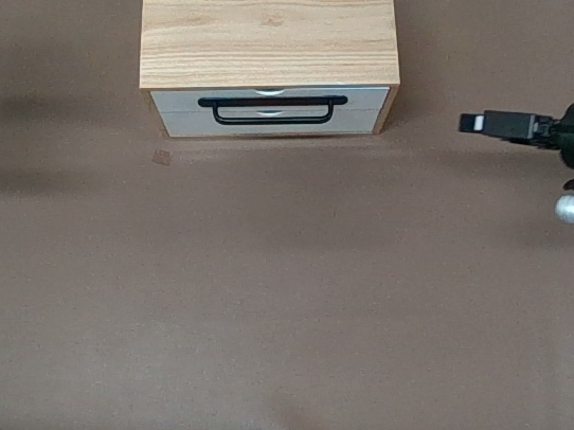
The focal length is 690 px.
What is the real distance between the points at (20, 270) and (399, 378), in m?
0.588
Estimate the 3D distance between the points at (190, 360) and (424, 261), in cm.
38.2
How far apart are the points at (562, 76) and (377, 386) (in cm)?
59.2
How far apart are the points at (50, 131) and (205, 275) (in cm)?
34.9
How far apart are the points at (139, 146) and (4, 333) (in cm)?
34.3
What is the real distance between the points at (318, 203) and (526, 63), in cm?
43.1
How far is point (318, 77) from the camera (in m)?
0.922
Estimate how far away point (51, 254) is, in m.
1.062
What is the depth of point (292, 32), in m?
0.941
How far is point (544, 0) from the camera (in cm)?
119.9
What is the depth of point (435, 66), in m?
1.163
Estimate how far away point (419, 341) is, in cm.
102.0
